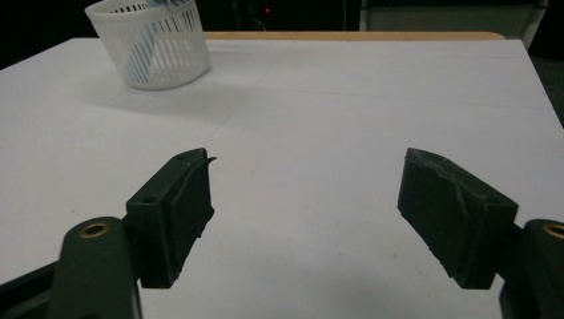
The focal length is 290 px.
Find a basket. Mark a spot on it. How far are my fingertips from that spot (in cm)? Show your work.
Where the fingertips would meet: at (304, 176), depth ≈ 11.2 cm
Basket: at (153, 47), depth ≈ 32.6 cm
Forward = object depth − fingertip depth = 32.6 − 11.2 = 21.4 cm
Right of the fingertips ≈ -15.4 cm
Down from the fingertips ≈ -13.4 cm
Distance = √(forward² + right² + down²) = √(21.4² + (-15.4)² + (-13.4)²) = 29.6 cm
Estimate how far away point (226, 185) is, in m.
0.22
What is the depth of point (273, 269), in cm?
16.8
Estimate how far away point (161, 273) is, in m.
0.07
